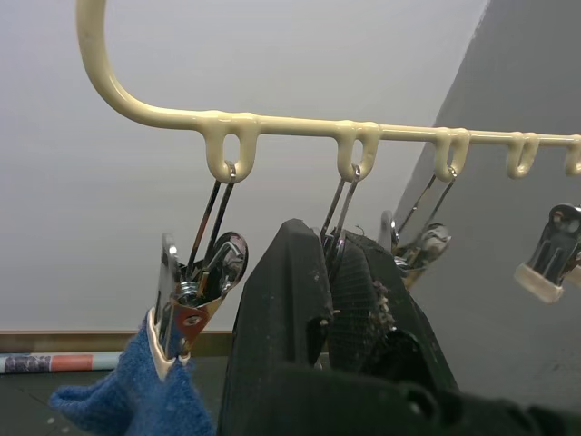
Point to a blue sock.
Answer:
(137, 396)

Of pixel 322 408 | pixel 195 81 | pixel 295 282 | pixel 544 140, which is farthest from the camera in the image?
pixel 195 81

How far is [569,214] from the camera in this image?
7.50 inches

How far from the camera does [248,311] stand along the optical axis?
2.78 inches

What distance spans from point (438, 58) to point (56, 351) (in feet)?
3.425

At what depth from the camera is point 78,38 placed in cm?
8.8

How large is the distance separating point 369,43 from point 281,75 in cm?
18.4

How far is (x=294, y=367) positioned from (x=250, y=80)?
662mm

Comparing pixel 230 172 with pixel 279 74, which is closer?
pixel 230 172

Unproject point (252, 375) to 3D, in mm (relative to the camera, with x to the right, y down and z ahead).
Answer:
(-6, 27, 62)

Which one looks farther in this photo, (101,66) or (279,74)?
(279,74)

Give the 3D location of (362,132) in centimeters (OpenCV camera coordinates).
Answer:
(2.5, -2.9, 12.0)

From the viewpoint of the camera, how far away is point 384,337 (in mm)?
65

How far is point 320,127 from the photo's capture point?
0.381ft

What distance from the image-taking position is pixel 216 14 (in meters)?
0.574

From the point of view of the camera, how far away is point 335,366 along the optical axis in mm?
76

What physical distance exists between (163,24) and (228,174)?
0.556 meters

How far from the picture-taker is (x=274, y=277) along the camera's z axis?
0.235 feet
